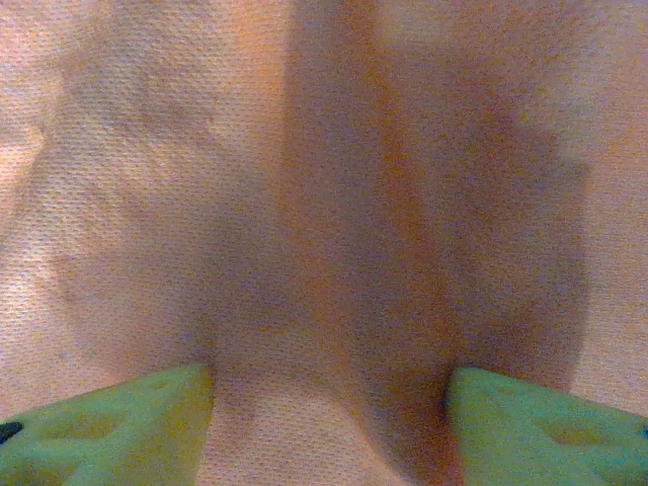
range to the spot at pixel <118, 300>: 10.0 cm.
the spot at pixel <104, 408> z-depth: 7.1 cm.
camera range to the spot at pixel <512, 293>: 8.6 cm.
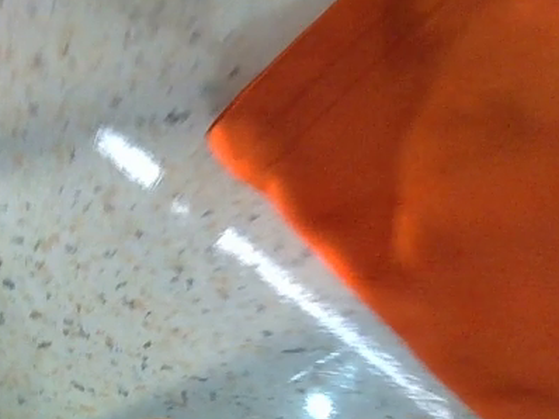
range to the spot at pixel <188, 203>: 15.2 cm.
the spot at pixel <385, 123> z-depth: 13.7 cm.
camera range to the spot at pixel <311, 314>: 16.1 cm.
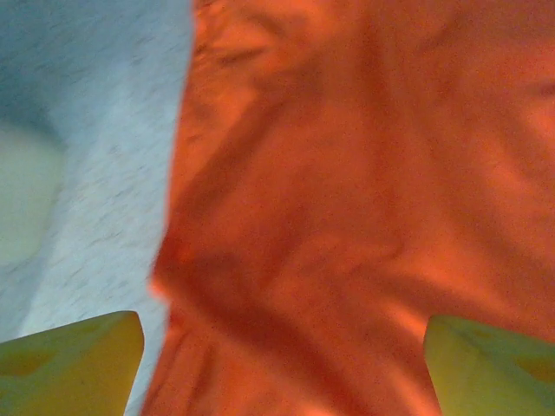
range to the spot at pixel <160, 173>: 27.8 cm.
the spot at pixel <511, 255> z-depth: 22.9 cm.
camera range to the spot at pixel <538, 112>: 22.9 cm.
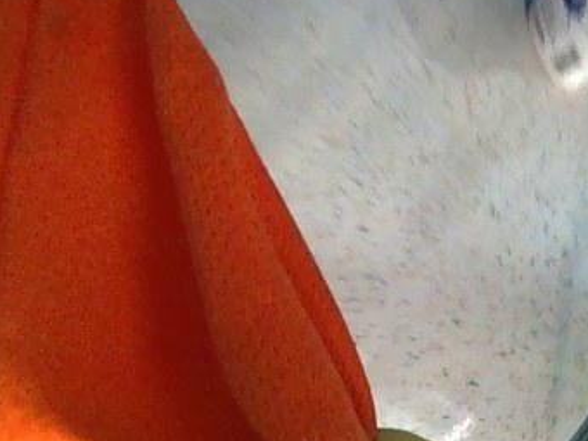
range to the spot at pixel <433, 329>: 32.7 cm.
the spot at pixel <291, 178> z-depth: 32.9 cm.
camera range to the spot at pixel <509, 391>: 32.7 cm.
